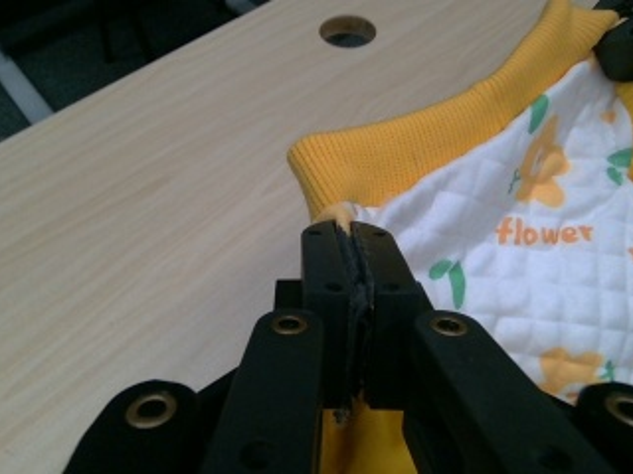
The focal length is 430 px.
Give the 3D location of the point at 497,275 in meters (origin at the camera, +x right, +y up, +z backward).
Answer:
(0.050, -0.011, -0.119)

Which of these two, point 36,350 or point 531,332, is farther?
point 36,350

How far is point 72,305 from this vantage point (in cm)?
23.6

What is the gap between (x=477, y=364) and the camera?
62mm

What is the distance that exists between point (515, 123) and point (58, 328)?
23.8cm

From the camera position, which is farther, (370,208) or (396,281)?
(370,208)

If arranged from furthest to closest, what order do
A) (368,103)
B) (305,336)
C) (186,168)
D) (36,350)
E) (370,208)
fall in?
(368,103), (186,168), (36,350), (370,208), (305,336)

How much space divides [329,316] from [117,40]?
1571mm

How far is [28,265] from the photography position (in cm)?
25.0

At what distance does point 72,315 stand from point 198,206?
3.76 inches

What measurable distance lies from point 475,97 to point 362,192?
0.136 feet

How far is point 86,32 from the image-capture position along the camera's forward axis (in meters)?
1.383

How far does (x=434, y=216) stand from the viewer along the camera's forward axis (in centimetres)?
11.2

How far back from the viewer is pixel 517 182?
0.126 meters

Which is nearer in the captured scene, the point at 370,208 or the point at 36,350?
the point at 370,208

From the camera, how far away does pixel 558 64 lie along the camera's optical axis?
125 millimetres

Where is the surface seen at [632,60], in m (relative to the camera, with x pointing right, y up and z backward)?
(0.092, 0.052, -0.127)

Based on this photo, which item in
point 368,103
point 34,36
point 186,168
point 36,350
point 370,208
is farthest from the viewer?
point 34,36

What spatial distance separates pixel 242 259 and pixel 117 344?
81 millimetres

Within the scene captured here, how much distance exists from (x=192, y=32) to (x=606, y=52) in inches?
54.14

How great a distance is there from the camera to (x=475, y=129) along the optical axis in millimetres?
117

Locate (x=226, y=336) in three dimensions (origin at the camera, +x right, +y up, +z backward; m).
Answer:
(-0.048, -0.053, -0.227)

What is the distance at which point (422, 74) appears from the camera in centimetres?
34.4
